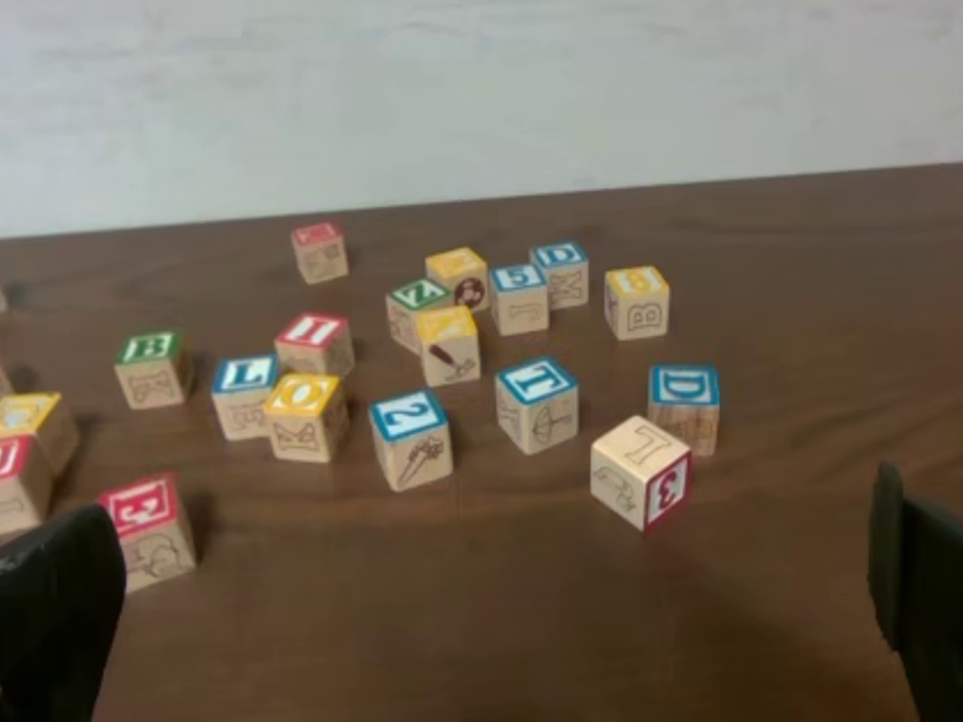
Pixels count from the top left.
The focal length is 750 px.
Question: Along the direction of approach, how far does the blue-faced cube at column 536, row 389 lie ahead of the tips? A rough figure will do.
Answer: Approximately 0.23 m

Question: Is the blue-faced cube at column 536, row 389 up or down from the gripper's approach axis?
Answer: Down

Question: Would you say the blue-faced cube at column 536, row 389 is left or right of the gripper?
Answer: Right

